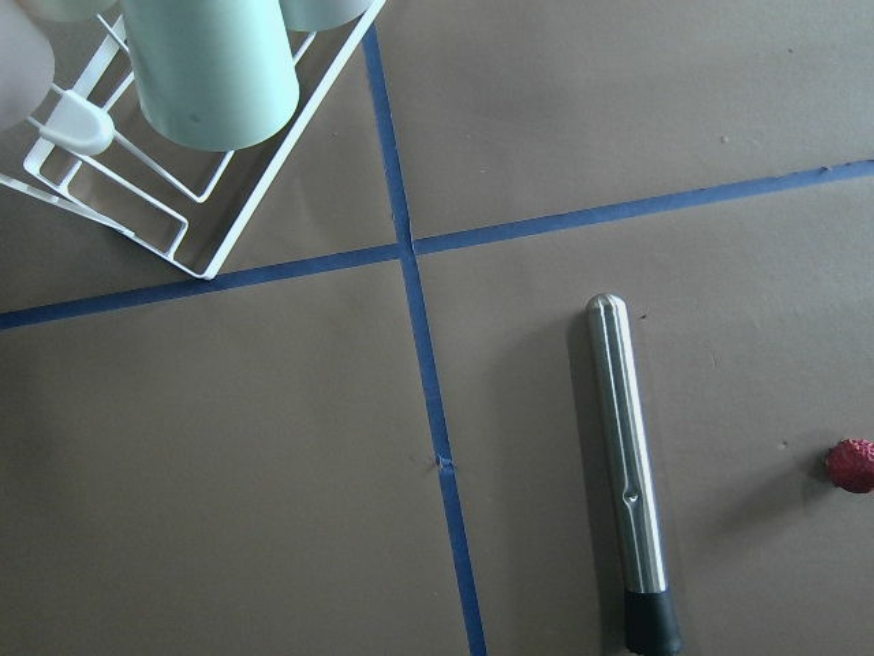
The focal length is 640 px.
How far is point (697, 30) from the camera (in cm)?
39.6
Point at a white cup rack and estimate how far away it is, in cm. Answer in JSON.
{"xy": [104, 82], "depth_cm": 39.2}
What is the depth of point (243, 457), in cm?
38.4
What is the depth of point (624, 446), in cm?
36.8
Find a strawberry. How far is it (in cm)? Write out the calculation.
Position in the image: (851, 458)
Edge pixels: (849, 439), (849, 491)
Span in the image = 491 - 439 = 52 px
Actual span ≈ 3.0 cm
Distance = focal length · actual span / span in the image = 640 · 3.0 / 52 = 36.9 cm
